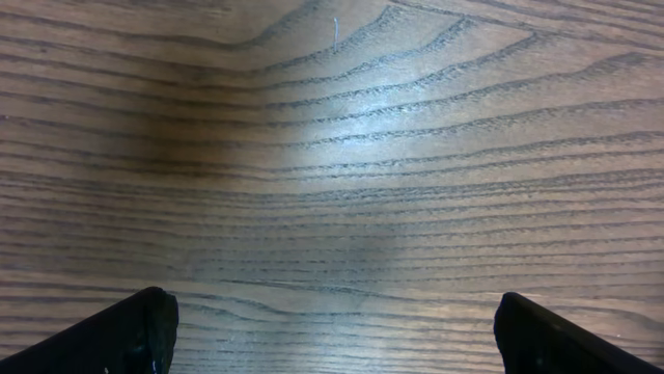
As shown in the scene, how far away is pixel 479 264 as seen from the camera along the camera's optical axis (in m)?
0.160

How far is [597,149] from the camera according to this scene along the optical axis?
156 millimetres

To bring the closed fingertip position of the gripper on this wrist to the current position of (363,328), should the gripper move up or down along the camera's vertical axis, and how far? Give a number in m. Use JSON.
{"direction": "down", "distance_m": 0.033}

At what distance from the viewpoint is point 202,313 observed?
14.8 cm

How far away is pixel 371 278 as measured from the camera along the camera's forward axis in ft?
0.508

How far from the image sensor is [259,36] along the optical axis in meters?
0.129

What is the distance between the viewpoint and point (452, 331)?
0.545 feet

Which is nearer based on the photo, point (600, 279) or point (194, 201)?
point (194, 201)

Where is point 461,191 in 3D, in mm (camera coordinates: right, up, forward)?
(57, -2, 152)

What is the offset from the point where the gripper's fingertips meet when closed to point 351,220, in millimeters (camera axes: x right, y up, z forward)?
(9, 19, 53)

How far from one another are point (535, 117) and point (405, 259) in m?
0.086

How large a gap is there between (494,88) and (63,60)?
0.557 ft

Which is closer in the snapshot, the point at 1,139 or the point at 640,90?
the point at 1,139

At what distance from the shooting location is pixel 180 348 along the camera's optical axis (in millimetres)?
150

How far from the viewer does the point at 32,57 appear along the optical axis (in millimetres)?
121

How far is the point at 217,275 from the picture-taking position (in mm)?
145

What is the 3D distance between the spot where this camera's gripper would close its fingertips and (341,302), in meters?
0.063

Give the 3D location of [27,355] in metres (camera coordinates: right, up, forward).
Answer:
(-0.053, -0.029, 0.058)

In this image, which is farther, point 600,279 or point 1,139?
point 600,279

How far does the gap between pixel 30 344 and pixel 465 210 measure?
0.197m

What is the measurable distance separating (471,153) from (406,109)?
0.118ft

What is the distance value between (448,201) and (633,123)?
0.095 m

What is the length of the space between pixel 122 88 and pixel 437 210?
0.138 metres

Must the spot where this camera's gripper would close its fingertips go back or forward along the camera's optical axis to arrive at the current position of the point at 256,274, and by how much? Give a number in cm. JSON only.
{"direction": "forward", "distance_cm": 5.2}

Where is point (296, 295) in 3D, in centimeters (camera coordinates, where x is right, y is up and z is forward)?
(-1.7, -4.9, 15.2)
